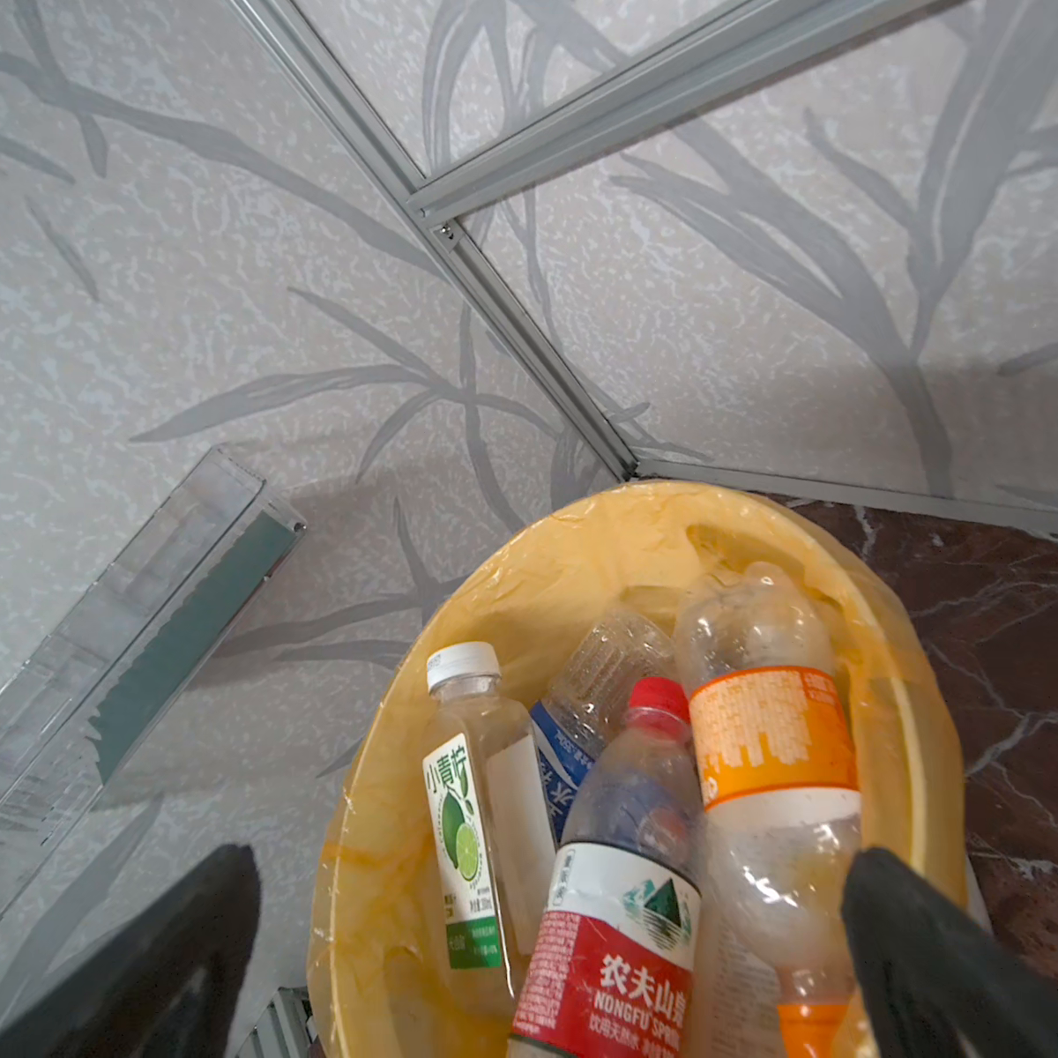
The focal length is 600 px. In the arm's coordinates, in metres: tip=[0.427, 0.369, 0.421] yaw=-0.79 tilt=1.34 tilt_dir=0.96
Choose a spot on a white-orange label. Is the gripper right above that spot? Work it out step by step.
White-orange label: at (771, 733)
Going straight down, the gripper lands at: (828, 1023)
Offset right in the image ≈ 0.015 m, after correcting for the viewing angle (in raw pixels, the point is left of the landing spot)
Offset up in the image ≈ 0.071 m
Image right, in the arm's axes = (cos(yaw), sin(yaw)) = (cos(-0.79), sin(-0.79)) = (0.704, -0.710)
Image up, in the arm's axes = (-sin(yaw), cos(yaw)) = (0.710, 0.704)
Move = offset right × image right + offset up × image up = 0.015 × (0.704, -0.710) + 0.071 × (0.710, 0.704) = (0.061, 0.039) m
Goal = tip + move = (0.427, 0.369) + (0.061, 0.039) = (0.488, 0.408) m
Length of the move = √(0.061² + 0.039²) = 0.072 m
Lined up (within 0.02 m)? 0.072 ≥ 0.02, so no
